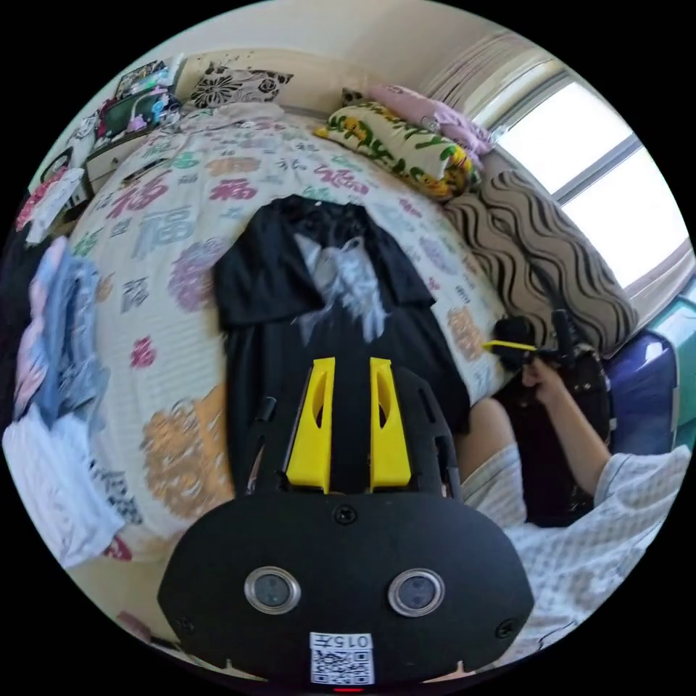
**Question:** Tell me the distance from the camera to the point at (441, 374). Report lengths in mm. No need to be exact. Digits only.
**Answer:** 527

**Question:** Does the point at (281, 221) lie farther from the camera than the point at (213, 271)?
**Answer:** yes

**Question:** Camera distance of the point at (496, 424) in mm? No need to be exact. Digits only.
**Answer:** 510

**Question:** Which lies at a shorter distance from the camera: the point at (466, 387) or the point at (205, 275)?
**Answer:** point at (205, 275)

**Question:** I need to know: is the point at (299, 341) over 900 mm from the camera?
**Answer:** no

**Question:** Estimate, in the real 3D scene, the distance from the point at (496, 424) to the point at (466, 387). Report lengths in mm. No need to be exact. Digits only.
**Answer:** 158

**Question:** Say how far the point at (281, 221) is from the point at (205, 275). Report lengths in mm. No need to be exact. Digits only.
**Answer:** 237

